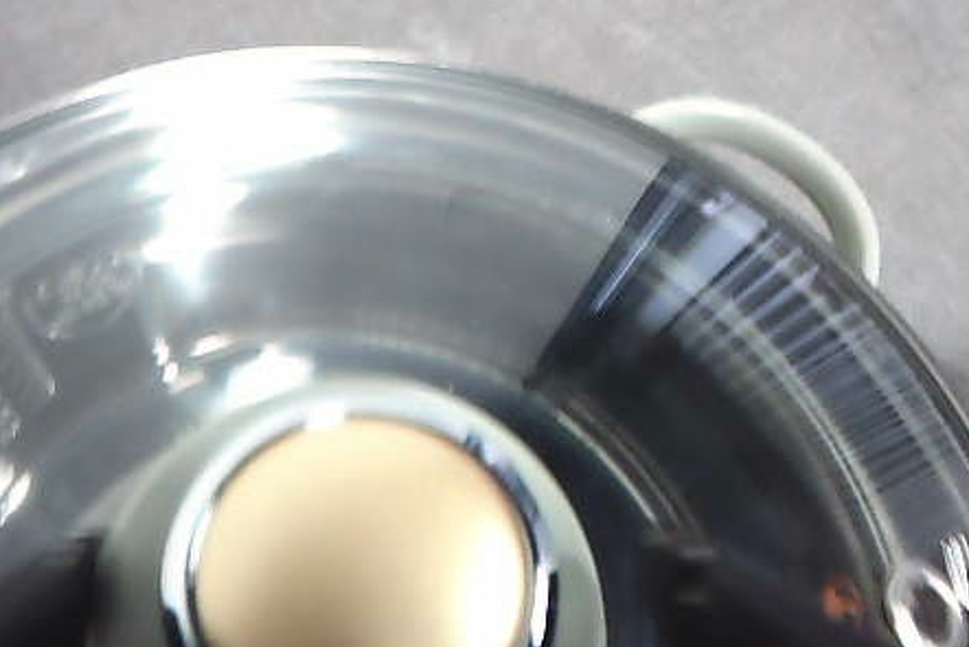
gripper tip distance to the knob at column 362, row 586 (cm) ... 1.5
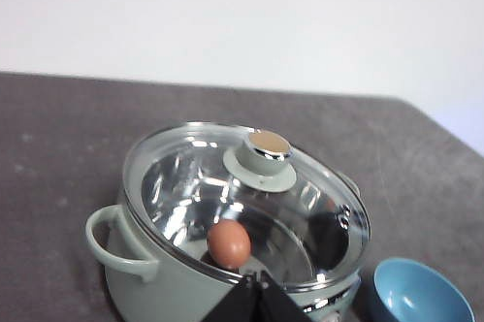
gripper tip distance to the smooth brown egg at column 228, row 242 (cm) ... 30.3
